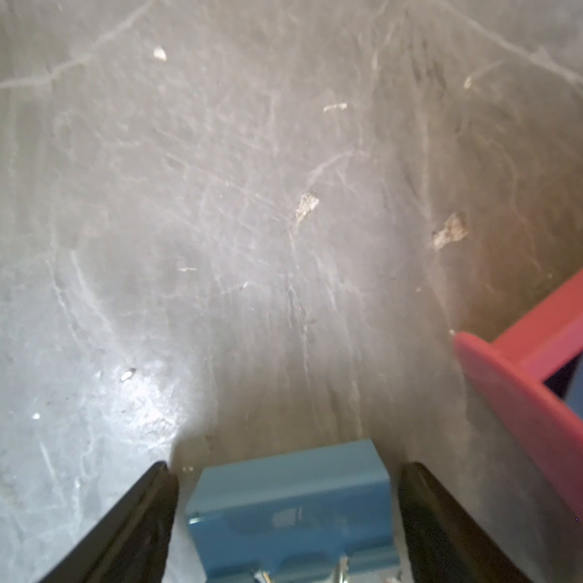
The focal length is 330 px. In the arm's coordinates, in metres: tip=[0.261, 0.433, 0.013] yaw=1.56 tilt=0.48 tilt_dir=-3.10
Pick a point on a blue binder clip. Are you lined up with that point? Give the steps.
Blue binder clip: at (290, 509)
Spot straight below the gripper: (282, 479)
Error right in the image ≈ 0.003 m
Error up in the image ≈ 0.000 m
Image right, in the arm's axes = (cos(yaw), sin(yaw)) = (cos(1.56), sin(1.56)) = (0.011, 1.000)
Image up, in the arm's axes = (-sin(yaw), cos(yaw)) = (-1.000, 0.011)
Move = error right × image right + error up × image up = 0.003 × (0.011, 1.000) + 0.000 × (-1.000, 0.011) = (0.000, 0.003) m
Target = tip + move = (0.261, 0.433) + (0.000, 0.003) = (0.261, 0.436) m
Distance to move = √(0.000² + 0.003²) = 0.003 m
Lined up (within 0.02 m)? 0.003 < 0.02, so yes
